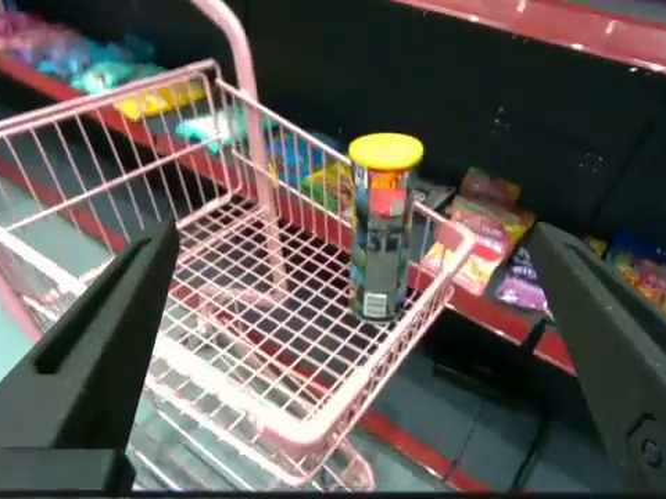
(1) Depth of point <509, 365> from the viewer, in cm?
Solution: ~100.6 centimeters
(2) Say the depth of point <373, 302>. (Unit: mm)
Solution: ~500 millimeters
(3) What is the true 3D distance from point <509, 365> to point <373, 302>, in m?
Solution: ~0.644 meters
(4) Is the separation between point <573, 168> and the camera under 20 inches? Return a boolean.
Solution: false
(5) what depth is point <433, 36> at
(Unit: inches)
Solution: ~32.3 inches
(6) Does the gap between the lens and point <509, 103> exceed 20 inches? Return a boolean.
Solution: true
